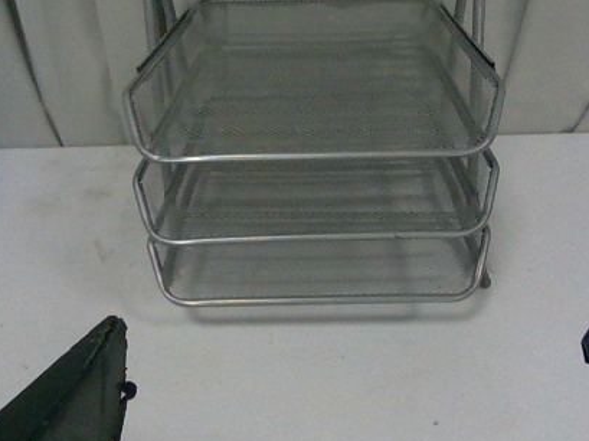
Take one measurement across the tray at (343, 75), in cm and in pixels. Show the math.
Real size ≈ 25.8 cm
Edges: (132, 81), (495, 74)
Apparent size = √((495 − 132)² + (81 − 74)²) = 363 px
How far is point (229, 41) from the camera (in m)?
0.67
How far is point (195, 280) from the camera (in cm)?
51.2
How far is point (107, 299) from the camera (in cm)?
49.6
